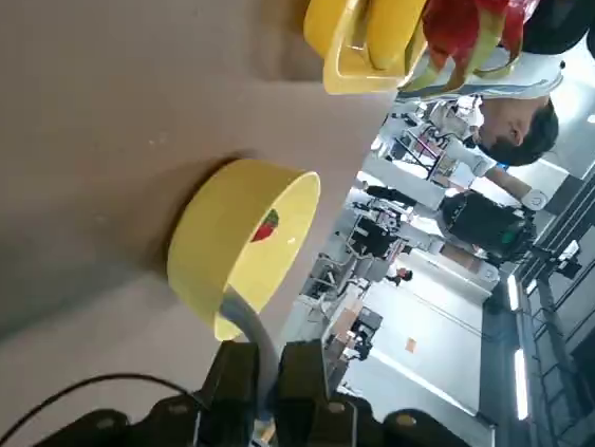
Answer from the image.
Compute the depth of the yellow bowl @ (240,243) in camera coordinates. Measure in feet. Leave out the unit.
0.7
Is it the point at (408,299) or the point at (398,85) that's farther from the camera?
point at (408,299)
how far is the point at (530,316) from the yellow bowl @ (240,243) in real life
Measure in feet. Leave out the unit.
22.3
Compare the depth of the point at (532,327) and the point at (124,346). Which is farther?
point at (532,327)
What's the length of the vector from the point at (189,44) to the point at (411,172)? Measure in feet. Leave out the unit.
7.0
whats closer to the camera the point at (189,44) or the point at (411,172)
point at (189,44)
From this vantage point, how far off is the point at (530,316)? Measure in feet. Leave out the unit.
19.4
